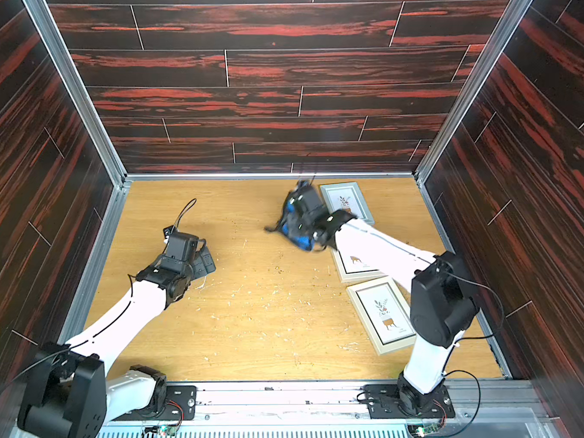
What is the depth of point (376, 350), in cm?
82.0
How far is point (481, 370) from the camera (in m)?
0.807
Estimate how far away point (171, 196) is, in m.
1.179
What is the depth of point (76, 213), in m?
0.981
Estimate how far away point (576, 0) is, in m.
0.664
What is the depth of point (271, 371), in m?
0.803
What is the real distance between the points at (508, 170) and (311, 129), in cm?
56.8
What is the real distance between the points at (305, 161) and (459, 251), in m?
0.609
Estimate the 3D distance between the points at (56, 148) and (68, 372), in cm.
65.9
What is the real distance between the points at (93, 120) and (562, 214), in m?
1.277
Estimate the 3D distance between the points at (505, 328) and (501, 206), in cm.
33.4
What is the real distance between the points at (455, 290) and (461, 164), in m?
0.660
